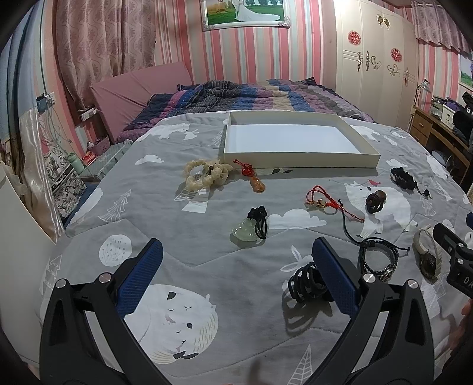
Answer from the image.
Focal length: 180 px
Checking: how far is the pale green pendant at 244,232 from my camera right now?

Approx. 22.1 centimetres.

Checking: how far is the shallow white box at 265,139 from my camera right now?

Approx. 41.2 centimetres.

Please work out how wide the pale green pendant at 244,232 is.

Approx. 2.8 centimetres.

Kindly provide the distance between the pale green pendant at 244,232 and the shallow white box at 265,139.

Approx. 26.1 centimetres.

